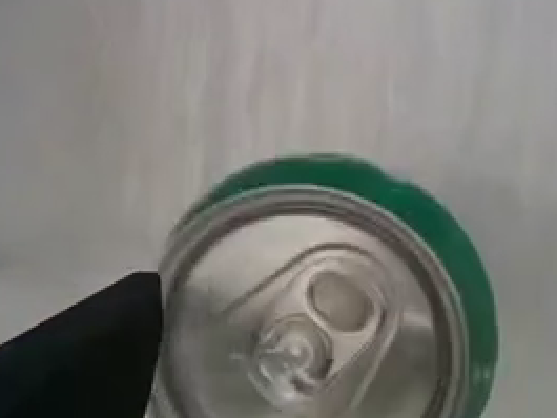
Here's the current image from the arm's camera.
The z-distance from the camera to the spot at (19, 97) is 25.0 cm.
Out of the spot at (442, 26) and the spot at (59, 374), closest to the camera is the spot at (59, 374).
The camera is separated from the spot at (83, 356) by 8.0 cm.
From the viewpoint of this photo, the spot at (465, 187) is 22.0 cm away.
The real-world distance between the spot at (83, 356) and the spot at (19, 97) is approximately 19.4 cm.
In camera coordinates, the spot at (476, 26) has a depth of 21.9 cm.
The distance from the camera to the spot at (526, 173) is 21.7 cm.
